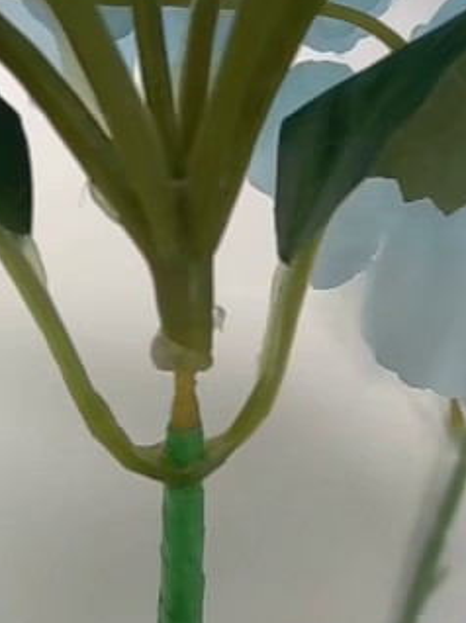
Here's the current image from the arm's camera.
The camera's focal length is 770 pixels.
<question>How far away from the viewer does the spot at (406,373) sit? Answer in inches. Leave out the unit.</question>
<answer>11.3</answer>
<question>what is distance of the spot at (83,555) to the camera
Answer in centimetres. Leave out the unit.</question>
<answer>27.3</answer>
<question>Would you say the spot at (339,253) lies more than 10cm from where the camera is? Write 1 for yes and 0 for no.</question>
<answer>1</answer>
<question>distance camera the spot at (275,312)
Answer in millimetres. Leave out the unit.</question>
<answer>284</answer>
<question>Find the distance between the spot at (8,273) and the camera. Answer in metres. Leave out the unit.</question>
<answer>0.272</answer>
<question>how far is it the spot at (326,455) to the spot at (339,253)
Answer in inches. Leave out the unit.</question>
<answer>2.9</answer>
